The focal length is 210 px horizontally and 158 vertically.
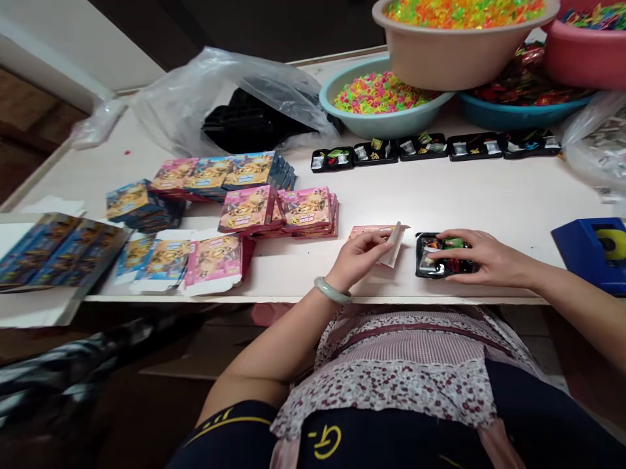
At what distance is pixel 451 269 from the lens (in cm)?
27.7

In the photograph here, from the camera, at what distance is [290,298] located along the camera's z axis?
0.43 meters

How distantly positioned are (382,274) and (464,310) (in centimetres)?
17.7

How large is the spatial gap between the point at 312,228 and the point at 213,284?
0.778 feet

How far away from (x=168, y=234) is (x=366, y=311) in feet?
1.73

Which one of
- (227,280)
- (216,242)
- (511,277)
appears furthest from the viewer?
(216,242)

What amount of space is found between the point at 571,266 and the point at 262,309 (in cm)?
77.7

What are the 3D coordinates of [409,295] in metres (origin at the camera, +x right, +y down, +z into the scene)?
(0.167, 0.145, 0.337)

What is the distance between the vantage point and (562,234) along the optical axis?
247 mm

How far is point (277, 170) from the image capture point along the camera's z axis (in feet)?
1.70

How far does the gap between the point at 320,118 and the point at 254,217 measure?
0.34 meters

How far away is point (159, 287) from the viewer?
0.57 meters

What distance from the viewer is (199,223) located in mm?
646

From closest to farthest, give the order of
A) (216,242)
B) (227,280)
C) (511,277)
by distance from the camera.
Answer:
(511,277)
(227,280)
(216,242)

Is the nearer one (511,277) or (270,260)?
(511,277)

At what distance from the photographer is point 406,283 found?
1.145 feet

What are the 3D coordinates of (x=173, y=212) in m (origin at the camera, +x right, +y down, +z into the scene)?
(-0.346, -0.077, 0.670)

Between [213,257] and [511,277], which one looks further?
[213,257]

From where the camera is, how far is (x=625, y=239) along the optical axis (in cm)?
17.6

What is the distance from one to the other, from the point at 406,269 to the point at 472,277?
13.1 centimetres

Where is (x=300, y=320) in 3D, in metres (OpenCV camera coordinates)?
(-0.013, 0.153, 0.296)

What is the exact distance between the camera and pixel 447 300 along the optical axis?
296 millimetres
